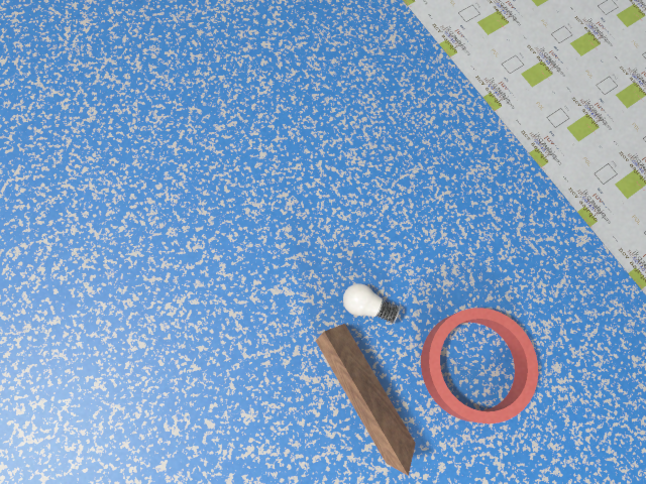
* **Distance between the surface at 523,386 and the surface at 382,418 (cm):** 13.4 cm
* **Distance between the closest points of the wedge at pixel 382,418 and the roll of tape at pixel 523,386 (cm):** 3.3 cm
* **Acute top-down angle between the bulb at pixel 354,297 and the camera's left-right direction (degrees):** 22°
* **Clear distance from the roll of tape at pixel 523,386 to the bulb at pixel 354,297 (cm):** 3.4 cm
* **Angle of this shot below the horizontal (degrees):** 73°
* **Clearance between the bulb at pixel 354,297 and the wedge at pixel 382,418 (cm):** 1.1 cm
